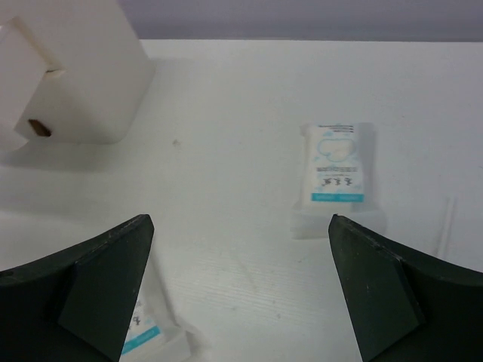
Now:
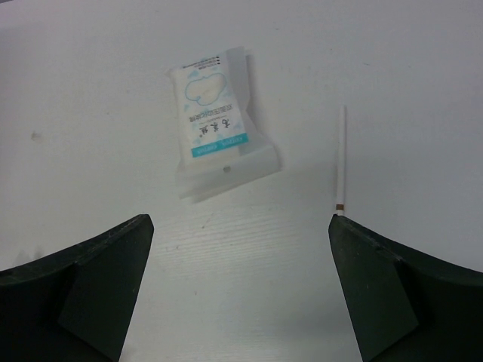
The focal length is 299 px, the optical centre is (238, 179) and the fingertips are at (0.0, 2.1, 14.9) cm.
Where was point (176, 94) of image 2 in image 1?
[309, 146]
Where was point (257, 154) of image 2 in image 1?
[367, 215]
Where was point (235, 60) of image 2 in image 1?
[365, 133]
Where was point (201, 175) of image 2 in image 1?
[313, 217]
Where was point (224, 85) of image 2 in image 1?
[353, 150]
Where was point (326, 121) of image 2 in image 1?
[434, 206]
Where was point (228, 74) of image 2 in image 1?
[358, 142]
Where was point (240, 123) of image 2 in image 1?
[360, 184]
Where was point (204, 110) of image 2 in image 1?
[332, 165]
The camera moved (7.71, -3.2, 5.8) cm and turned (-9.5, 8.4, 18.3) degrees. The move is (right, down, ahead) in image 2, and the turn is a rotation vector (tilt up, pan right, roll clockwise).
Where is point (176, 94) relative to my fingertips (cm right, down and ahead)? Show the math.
In image 1: (309, 146)
Lens distortion: small
With the camera's turn undone = (309, 146) rotated by (9.5, -8.4, -18.3) degrees = (244, 82)
Shift in x = 244 - 176 = 68 px
Pixels from centre = 244 - 238 = 6 px
Depth = (focal length × move right - pixels from centre × move ahead) / shift = (299 × 7.71 - 6 × 5.8) / 68 = (2305.29 - 34.8) / 68 = 2270.49 / 68 = 33.4 cm
Right of the camera = (x - centre x) × depth / focal length = (176 - 238) × 33.4 / 299 = -6.9 cm
Down from the camera = (y - centre y) × depth / focal length = (94 - 179) × 33.4 / 299 = -9.5 cm
From the fingertips = (right, down, depth) - fingertips = (-6.9, -9.5, 33.4) - (0.0, 2.1, 14.9) = (-6.9, -11.6, 18.5) cm
Between the fingers? no
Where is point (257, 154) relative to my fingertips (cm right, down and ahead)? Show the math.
In image 1: (367, 215)
Lens distortion: small
With the camera's turn undone = (367, 215) rotated by (9.5, -8.4, -18.3) degrees = (316, 132)
Shift in x = 316 - 257 = 59 px
Pixels from centre = 316 - 238 = 78 px
Depth = (focal length × move right - pixels from centre × move ahead) / shift = (299 × 7.71 - 78 × 5.8) / 59 = (2305.29 - 452.4) / 59 = 1852.89 / 59 = 31.4 cm
Right of the camera = (x - centre x) × depth / focal length = (257 - 238) × 31.4 / 299 = 2.0 cm
Down from the camera = (y - centre y) × depth / focal length = (154 - 179) × 31.4 / 299 = -2.6 cm
From the fingertips = (right, down, depth) - fingertips = (2.0, -2.6, 31.4) - (0.0, 2.1, 14.9) = (2.0, -4.7, 16.5) cm
Between the fingers? no
